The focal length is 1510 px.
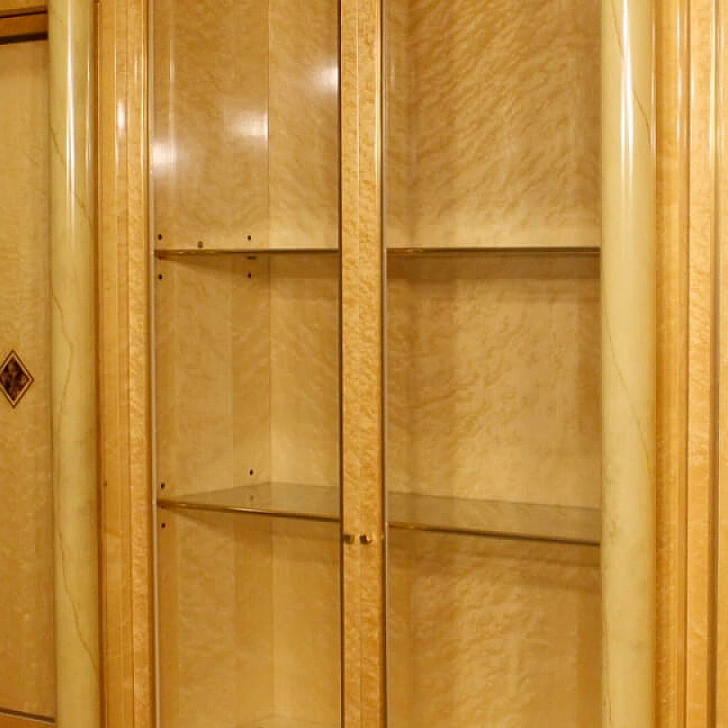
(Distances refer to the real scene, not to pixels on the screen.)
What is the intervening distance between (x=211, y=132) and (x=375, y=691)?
1.08 metres

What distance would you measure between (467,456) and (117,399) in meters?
0.65

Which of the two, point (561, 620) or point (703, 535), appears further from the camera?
point (561, 620)

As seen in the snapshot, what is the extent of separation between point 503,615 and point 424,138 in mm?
887

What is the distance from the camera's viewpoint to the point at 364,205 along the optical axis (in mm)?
2509

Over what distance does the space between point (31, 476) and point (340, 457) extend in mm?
824

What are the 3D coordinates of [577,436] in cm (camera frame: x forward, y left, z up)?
(269, -38, -13)

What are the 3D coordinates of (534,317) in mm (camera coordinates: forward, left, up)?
(2723, -309, 85)

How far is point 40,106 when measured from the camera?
3.03 m

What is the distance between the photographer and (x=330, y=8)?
2.91m

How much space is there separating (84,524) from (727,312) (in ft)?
4.12

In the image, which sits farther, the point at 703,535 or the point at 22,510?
the point at 22,510

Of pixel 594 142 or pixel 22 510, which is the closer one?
pixel 594 142

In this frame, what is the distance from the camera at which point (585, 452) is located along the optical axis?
8.80 feet

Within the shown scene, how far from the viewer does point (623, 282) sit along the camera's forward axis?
2.18 m

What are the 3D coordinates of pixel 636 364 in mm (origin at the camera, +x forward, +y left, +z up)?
(2185, -398, -1)

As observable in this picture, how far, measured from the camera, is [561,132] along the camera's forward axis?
2671 mm

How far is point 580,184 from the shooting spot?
2656 mm

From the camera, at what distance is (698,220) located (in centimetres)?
223

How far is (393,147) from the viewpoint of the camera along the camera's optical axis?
2.59 meters

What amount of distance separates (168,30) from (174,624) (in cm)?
110
